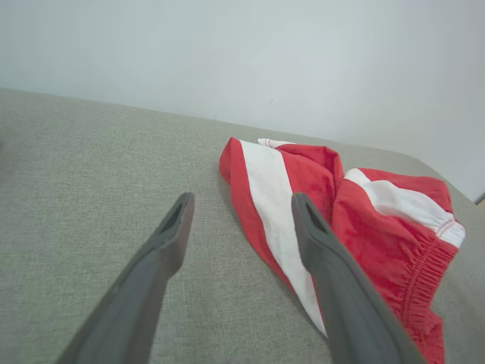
Q: Straight-line distance, the point at <108, 36> to the point at <311, 184>? In cm, please.
A: ~42.5 cm.
Q: For this image, determine the depth of the point at <108, 36>. In cm, please.
A: ~40.6 cm.
Q: distance camera the point at <181, 171>
In cm, please.
A: ~25.0 cm.
Q: What depth does the camera see the point at <10, 215> at? In cm, please.
A: ~16.2 cm.
